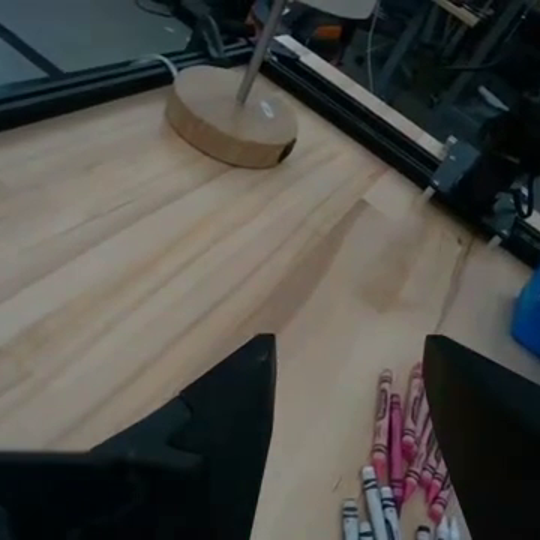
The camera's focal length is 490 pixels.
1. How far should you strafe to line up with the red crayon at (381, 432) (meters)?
From here, 0.04m to the right.
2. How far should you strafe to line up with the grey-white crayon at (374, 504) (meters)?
From here, 0.03m to the right.
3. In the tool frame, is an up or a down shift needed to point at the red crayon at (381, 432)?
You'd move down.
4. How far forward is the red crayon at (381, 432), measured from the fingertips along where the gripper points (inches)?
That'd be 8in.
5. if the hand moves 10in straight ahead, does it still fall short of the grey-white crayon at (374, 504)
No.
